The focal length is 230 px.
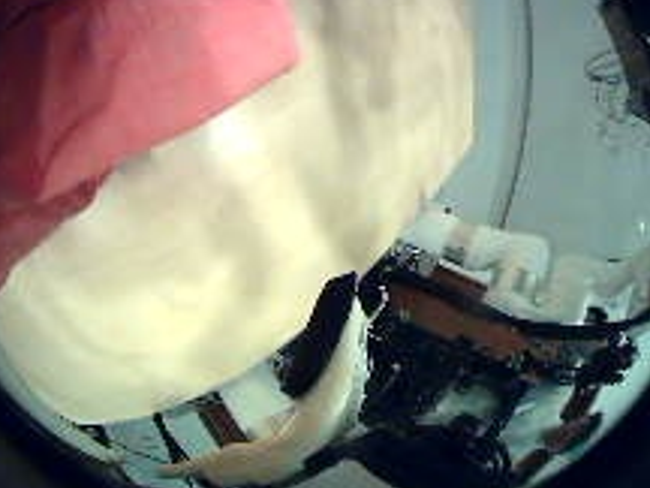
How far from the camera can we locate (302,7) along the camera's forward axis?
0.115 meters

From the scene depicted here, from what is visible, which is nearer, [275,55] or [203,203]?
[275,55]

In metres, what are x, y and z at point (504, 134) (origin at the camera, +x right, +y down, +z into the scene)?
(0.874, -0.418, 0.832)

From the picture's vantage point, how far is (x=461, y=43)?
0.322m

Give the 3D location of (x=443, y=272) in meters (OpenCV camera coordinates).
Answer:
(0.853, 0.270, 1.670)

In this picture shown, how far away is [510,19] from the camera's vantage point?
0.417 meters

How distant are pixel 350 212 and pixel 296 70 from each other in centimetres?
18.9

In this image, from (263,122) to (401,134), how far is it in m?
0.224

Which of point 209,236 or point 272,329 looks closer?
point 209,236

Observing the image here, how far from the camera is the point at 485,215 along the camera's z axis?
1.269 metres

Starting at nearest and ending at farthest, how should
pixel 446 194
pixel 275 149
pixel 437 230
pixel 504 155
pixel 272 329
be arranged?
pixel 275 149, pixel 272 329, pixel 437 230, pixel 504 155, pixel 446 194

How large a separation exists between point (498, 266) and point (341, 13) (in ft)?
1.565

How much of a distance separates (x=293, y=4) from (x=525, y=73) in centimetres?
106.9

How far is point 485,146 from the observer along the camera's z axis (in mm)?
947

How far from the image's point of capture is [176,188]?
147mm

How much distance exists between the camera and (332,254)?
1.041 feet

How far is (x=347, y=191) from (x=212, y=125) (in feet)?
0.581

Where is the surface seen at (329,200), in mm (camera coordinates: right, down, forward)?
(5, -48, 261)

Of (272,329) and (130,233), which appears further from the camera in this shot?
(272,329)

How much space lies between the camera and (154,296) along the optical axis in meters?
0.184

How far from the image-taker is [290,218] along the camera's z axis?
9.27 inches

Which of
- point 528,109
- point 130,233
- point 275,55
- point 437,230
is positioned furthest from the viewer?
point 528,109

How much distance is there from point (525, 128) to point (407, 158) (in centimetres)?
93.4
